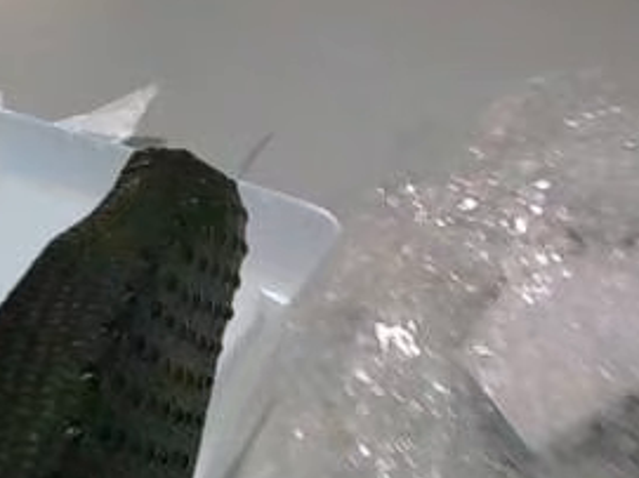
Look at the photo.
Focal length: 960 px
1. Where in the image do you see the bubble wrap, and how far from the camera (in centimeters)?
column 569, row 344, 22.2 cm
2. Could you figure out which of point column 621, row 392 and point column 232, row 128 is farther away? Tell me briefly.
Point column 232, row 128 is the farther one.
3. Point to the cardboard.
I don't see any cardboard in this image.
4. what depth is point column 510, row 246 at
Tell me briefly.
I'd say 26.4 cm.
